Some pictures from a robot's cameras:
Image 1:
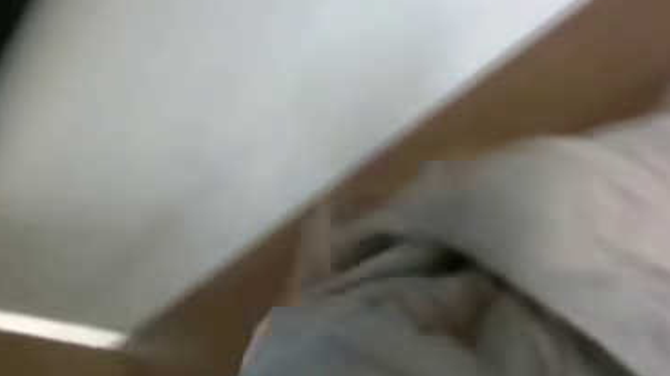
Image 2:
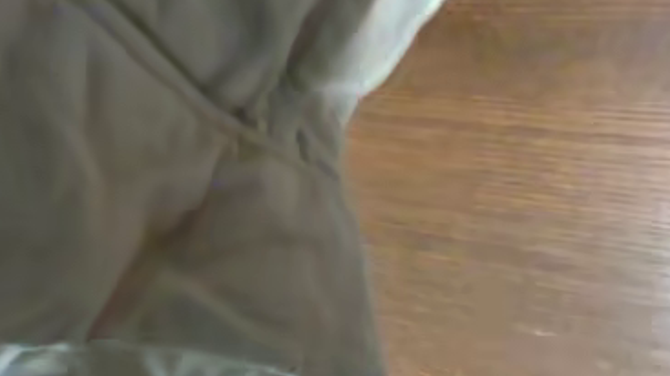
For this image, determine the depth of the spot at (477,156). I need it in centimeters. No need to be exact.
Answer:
18
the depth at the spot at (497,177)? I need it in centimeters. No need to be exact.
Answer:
18
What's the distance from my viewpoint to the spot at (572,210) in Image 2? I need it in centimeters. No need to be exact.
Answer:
18
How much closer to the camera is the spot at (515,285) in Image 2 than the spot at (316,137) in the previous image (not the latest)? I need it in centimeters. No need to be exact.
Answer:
47
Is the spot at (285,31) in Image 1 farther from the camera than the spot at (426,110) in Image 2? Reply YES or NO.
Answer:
YES
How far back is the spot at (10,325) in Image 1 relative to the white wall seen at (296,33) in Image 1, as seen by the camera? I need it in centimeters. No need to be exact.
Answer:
38
